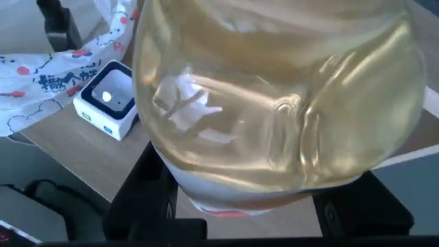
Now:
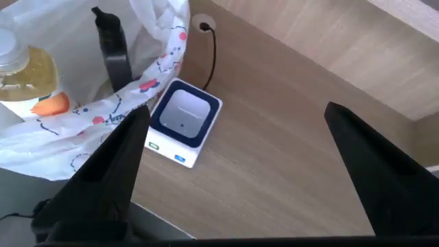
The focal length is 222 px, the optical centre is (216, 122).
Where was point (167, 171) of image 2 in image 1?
[98, 142]
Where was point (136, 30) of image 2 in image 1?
[95, 17]
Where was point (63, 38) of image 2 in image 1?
[21, 15]
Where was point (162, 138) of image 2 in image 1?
[91, 108]
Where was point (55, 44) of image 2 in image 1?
[12, 20]
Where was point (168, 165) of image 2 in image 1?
[100, 136]
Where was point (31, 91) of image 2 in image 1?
out of view
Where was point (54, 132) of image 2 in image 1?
out of view
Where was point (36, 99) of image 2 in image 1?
out of view
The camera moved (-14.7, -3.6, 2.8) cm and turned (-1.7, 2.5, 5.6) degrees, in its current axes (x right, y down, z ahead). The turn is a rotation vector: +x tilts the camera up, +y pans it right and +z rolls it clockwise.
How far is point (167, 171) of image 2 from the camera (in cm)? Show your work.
In image 1: (98, 142)
Lens distortion: small
With the camera's turn undone = (98, 142) rotated by (1.7, -2.5, -5.6) degrees = (88, 148)
Disparity in x = 88 - 167 = -79 px
Pixels from centre = 88 - 216 = -128 px
Depth = (focal length * move right - pixels from centre * move ahead) / disparity = (222 * (-14.7) - (-128) * 2.8) / (-79) = (-3263.4 - (-358.4)) / (-79) = -2905 / (-79) = 36.8 cm
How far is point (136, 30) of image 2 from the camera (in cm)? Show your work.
In image 1: (95, 17)
Lens distortion: small
With the camera's turn undone = (95, 17) rotated by (1.7, -2.5, -5.6) degrees = (70, 19)
Disparity in x = 70 - 136 = -66 px
Pixels from centre = 70 - 216 = -146 px
Depth = (focal length * move right - pixels from centre * move ahead) / disparity = (222 * (-14.7) - (-146) * 2.8) / (-66) = (-3263.4 - (-408.8)) / (-66) = -2854.6 / (-66) = 43.3 cm
